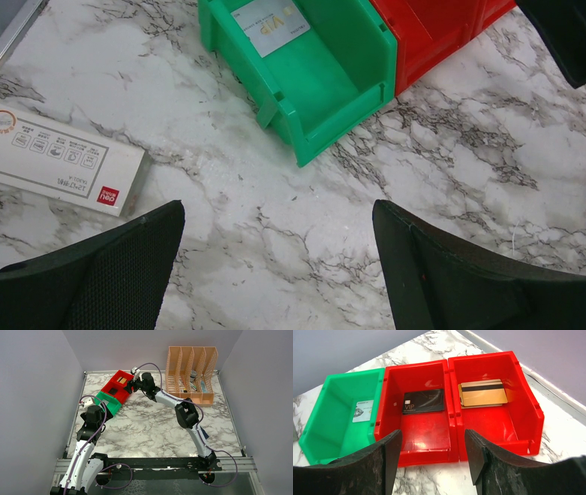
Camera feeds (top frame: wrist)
left or right of the gripper, the white labelled box located at (55,162)?
left
How far to go forward till I'm level with the green bin located at (333,79)?
20.4 centimetres
Should the jaws be shifted right to match up with the green bin located at (333,79)? (Y/N)
Y
How far forward until the jaws are level with the white labelled box located at (55,162)?
7.5 centimetres
